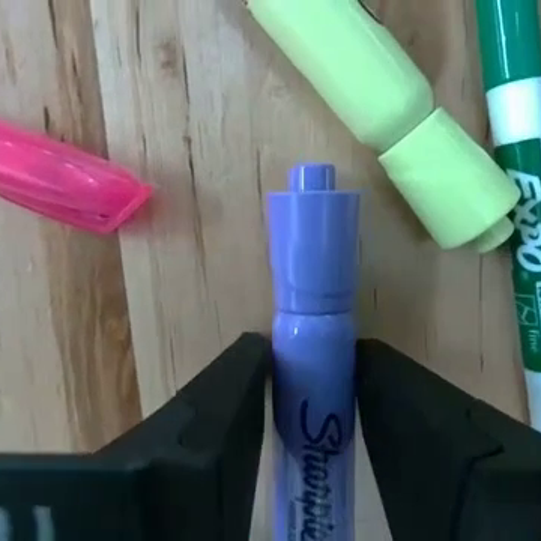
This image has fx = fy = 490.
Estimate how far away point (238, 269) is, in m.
0.084
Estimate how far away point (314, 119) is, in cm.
8.1
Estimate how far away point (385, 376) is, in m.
0.080
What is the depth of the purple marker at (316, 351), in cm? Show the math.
Actual span ≈ 1.4 cm
Endpoints: (272, 351), (355, 351)
Apparent span = 355 - 272 = 83 px
Depth = focal length * actual span / apparent span = 490 * 1.4 / 83 = 8.3 cm
